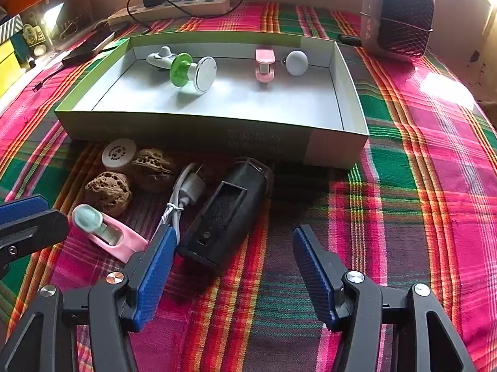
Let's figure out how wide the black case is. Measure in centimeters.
2.6 cm
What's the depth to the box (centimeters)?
15.4 cm
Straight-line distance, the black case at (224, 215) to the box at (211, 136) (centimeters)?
5.8 cm
